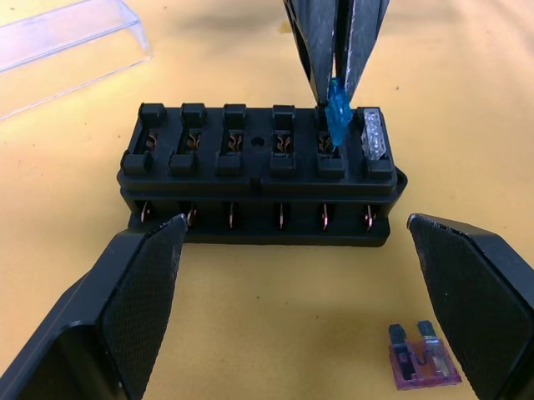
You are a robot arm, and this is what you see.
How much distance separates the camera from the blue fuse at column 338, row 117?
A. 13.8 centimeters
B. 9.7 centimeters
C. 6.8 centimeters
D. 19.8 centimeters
B.
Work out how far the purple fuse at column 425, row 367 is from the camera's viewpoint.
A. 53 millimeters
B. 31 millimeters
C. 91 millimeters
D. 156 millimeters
C.
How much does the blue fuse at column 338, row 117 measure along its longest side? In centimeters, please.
2.0 centimeters
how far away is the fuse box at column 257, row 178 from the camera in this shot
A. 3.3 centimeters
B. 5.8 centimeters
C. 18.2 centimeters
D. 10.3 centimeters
D.
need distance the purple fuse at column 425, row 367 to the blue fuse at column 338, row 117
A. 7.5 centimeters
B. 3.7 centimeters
A.
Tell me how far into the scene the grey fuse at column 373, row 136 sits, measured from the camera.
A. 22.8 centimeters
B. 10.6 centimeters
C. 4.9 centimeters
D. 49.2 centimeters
B.
